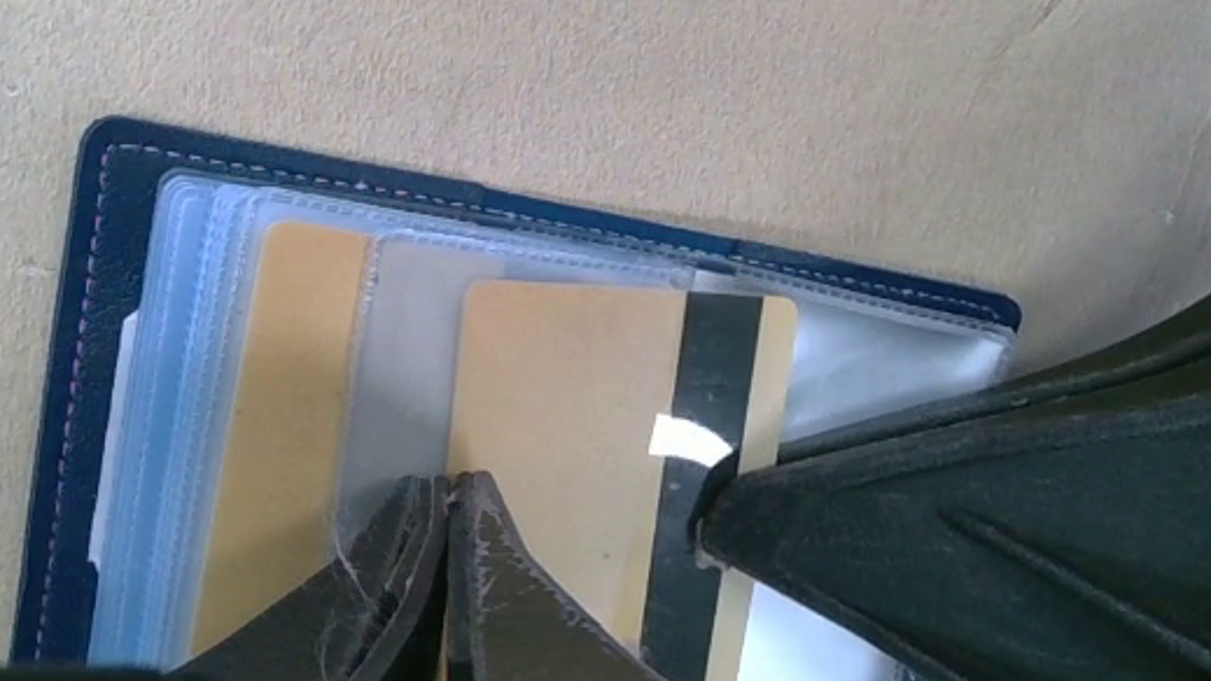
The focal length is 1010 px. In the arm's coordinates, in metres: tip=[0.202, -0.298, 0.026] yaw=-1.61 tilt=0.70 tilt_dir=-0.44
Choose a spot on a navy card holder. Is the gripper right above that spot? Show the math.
Navy card holder: at (64, 411)
Going straight down, the gripper lands at: (421, 462)
Error right in the picture ≈ -0.054 m
Error up in the picture ≈ 0.014 m
Picture right, in the arm's axes = (cos(yaw), sin(yaw)) = (cos(-1.61), sin(-1.61)) = (-0.039, -0.999)
Picture up, in the arm's axes = (-sin(yaw), cos(yaw)) = (0.999, -0.039)
Move = error right * picture right + error up * picture up = -0.054 * (-0.039, -0.999) + 0.014 * (0.999, -0.039) = (0.016, 0.053) m
New position = tip + move = (0.202, -0.298) + (0.016, 0.053) = (0.218, -0.245) m
Length of the move = sqrt(0.016^2 + 0.053^2) = 0.055 m
Lined up (within 0.02 m)? 0.055 >= 0.02, so no
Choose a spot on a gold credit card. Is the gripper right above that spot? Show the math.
Gold credit card: at (558, 411)
Going straight down, the gripper lands at: (421, 462)
Error right in the picture ≈ 0.020 m
Error up in the picture ≈ 0.010 m
Picture right, in the arm's axes = (cos(yaw), sin(yaw)) = (cos(-1.61), sin(-1.61)) = (-0.039, -0.999)
Picture up, in the arm's axes = (-sin(yaw), cos(yaw)) = (0.999, -0.039)
Move = error right * picture right + error up * picture up = 0.020 * (-0.039, -0.999) + 0.010 * (0.999, -0.039) = (0.009, -0.020) m
New position = tip + move = (0.202, -0.298) + (0.009, -0.020) = (0.211, -0.318) m
Length of the move = sqrt(0.009^2 + (-0.020)^2) = 0.022 m
Lined up (within 0.02 m)? 0.022 >= 0.02, so no
